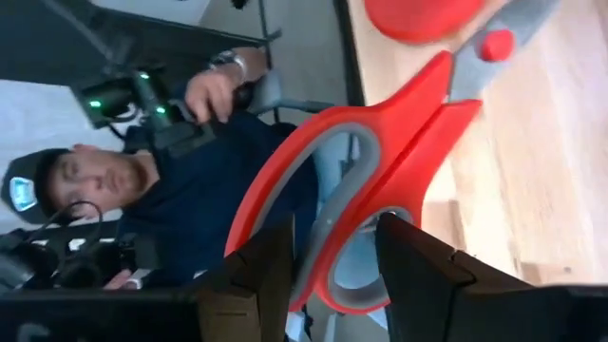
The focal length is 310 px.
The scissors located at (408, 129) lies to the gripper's right.
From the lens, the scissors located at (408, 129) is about 0.098 metres away.
